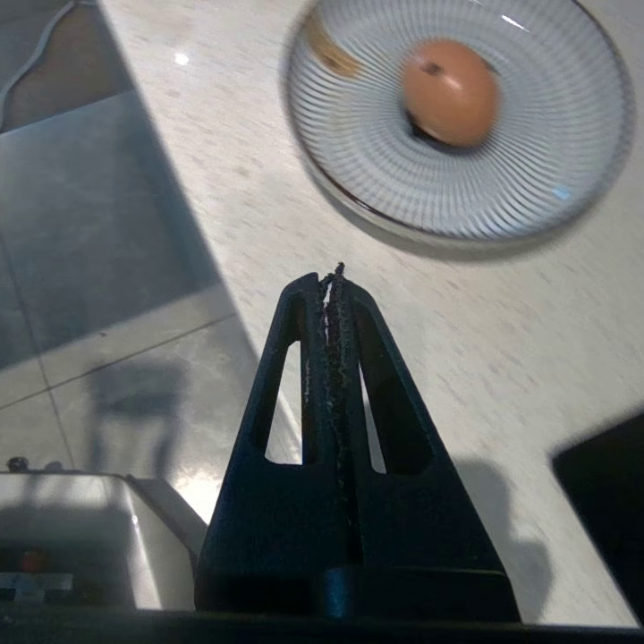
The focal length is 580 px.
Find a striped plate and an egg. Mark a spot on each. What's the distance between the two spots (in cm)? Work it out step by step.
Striped plate: at (551, 171), depth ≈ 29.8 cm
Egg: at (450, 92), depth ≈ 29.6 cm
Difference in the image plane ≈ 6.7 cm
Depth difference = 29.8 - 29.6 = 0.2 cm
Distance = √(difference in the image plane² + depth difference²) = √(6.7² + 0.2²) = 6.7 cm
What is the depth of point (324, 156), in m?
0.303
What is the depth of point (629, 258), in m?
0.294
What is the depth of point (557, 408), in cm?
26.9
